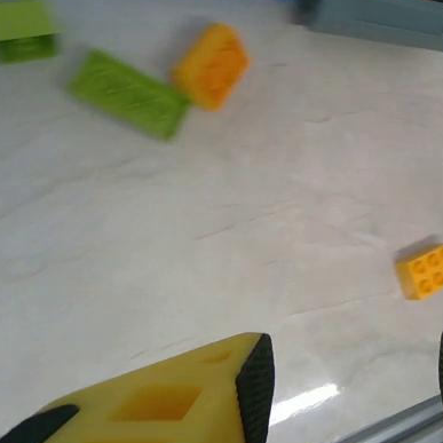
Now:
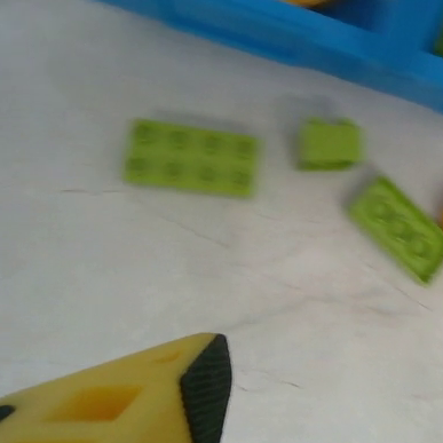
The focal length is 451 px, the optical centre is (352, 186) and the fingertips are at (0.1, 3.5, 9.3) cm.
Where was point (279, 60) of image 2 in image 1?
out of view
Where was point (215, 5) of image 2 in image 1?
out of view
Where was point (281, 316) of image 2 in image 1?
[33, 203]
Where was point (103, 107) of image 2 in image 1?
out of view
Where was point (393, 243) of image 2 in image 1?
[128, 111]
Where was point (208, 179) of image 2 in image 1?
out of view
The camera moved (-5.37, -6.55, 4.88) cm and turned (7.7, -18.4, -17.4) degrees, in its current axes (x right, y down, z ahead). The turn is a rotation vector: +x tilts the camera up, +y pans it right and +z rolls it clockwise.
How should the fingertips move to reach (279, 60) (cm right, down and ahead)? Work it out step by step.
Same point in image 1: out of view, so can't triangulate
Depth ≈ 23.9 cm
Right of the camera = (x - centre x) * depth / focal length = (279 - 352) * 23.9 / 451 = -3.9 cm
Down from the camera = (y - centre y) * depth / focal length = (60 - 186) * 23.9 / 451 = -6.7 cm
Offset = (right, down, depth) - fingertips = (-3.9, -6.7, 23.9) - (0.1, 3.5, 9.3) = (-4.0, -10.2, 14.6) cm
Is that point where the fingertips would close? no
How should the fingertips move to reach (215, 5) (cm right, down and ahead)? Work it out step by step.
Same point in image 1: out of view, so can't triangulate
Depth ≈ 20.4 cm
Right of the camera ≈ -6.3 cm
Down from the camera ≈ -8.3 cm
Offset = (right, down, depth) - fingertips = (-6.3, -8.3, 20.4) - (0.1, 3.5, 9.3) = (-6.4, -11.8, 11.1) cm
Is that point where the fingertips would close? no
